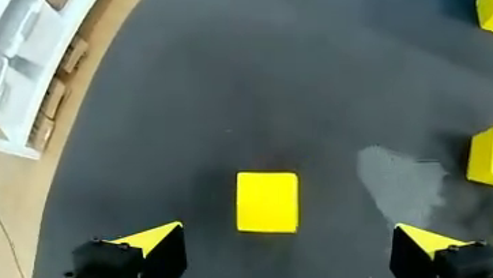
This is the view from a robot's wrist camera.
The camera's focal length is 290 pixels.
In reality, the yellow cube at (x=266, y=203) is 32 millimeters wide.
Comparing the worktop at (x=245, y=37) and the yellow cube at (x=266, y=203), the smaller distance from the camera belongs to the yellow cube.
